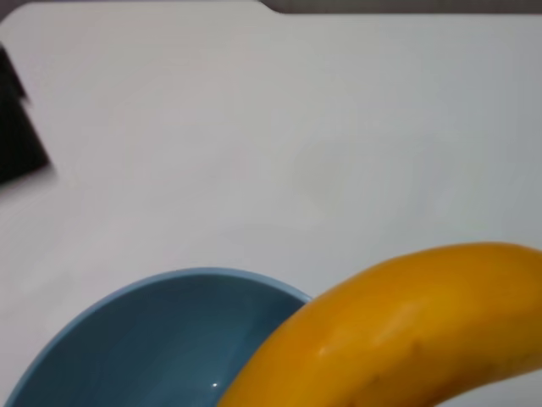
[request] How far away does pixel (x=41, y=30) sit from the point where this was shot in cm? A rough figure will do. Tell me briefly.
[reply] Pixel (x=41, y=30) sits about 53 cm away.
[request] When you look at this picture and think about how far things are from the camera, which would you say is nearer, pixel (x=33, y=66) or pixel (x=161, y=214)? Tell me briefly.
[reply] Pixel (x=161, y=214), I think.
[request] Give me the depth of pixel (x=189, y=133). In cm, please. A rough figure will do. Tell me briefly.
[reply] 39 cm from the camera.
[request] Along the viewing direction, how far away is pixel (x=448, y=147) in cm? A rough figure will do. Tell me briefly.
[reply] Pixel (x=448, y=147) sits about 33 cm away.
